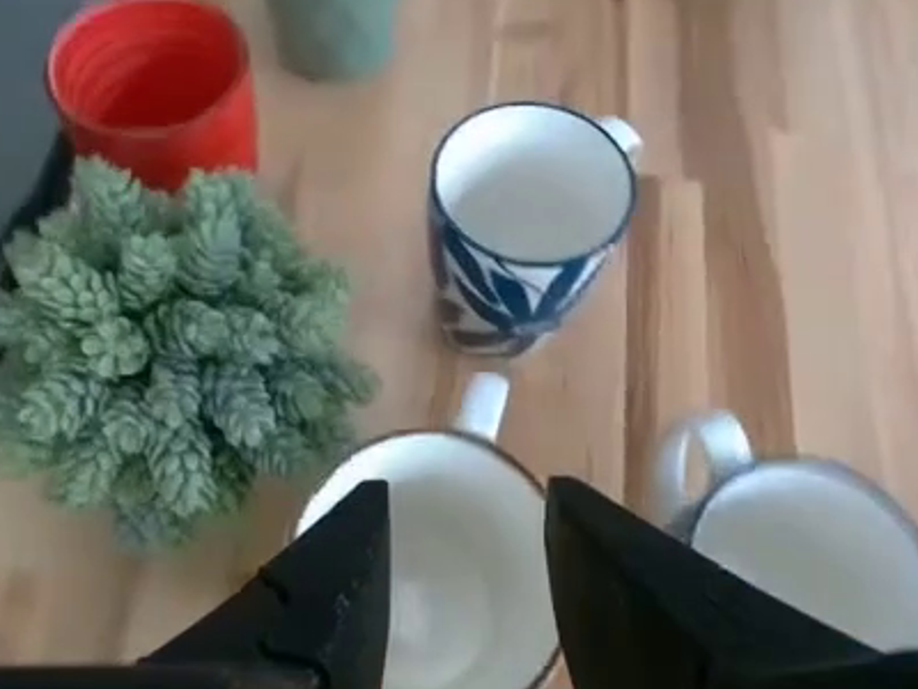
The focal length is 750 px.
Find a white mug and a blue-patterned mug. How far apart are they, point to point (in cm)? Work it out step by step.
White mug: at (471, 623), depth ≈ 23.6 cm
Blue-patterned mug: at (533, 182), depth ≈ 33.1 cm
Offset in the image plane ≈ 16.9 cm
Depth offset = 33.1 - 23.6 = 9.5 cm
Distance = √(offset in the image plane² + depth offset²) = √(16.9² + 9.5²) = 19.4 cm
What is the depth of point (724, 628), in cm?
6.4
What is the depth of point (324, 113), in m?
0.451
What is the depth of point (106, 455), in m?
0.253
